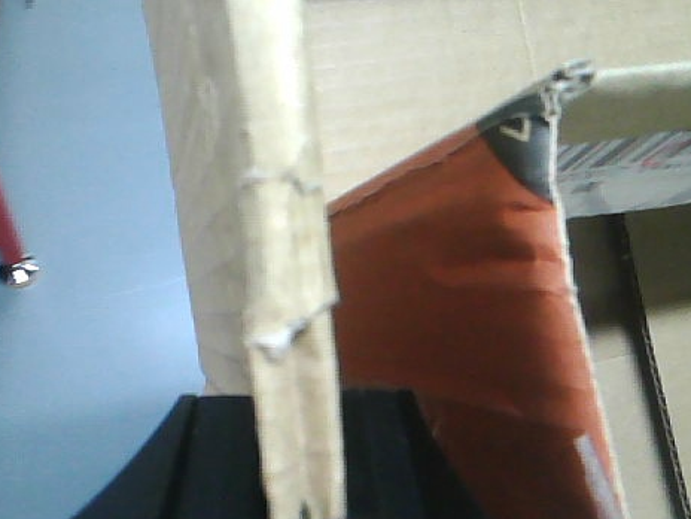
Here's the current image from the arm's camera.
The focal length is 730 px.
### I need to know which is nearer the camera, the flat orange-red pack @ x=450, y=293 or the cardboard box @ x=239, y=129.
cardboard box

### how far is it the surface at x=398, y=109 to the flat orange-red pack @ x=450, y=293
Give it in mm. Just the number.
122

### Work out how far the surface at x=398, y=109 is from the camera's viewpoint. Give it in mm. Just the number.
295

